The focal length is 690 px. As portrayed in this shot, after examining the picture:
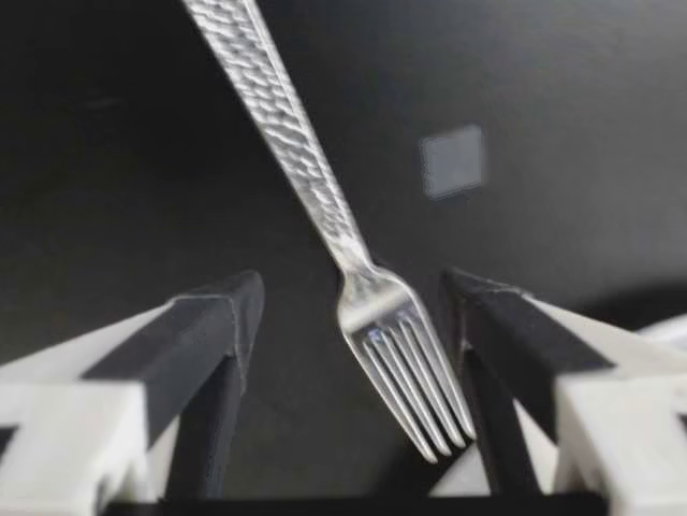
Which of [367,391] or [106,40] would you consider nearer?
[106,40]

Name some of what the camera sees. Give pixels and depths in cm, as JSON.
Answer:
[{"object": "fork", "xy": [312, 183], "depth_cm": 18.2}]

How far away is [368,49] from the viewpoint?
0.17 metres

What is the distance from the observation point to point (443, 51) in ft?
0.57

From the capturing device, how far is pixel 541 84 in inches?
7.25

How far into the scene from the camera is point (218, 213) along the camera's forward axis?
0.18 metres

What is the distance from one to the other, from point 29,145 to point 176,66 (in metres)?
0.04

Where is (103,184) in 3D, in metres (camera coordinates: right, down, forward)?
(-0.064, -0.017, 0.167)

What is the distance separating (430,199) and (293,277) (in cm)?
4.5

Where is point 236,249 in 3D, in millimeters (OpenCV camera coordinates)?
(-35, -1, 185)

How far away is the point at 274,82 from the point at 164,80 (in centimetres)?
2.6

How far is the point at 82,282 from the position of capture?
0.18m

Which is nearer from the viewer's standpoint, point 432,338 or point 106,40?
point 106,40

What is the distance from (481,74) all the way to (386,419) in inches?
4.69

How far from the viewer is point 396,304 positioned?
0.689ft

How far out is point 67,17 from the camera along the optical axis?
0.15 meters

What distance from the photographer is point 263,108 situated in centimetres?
16.9
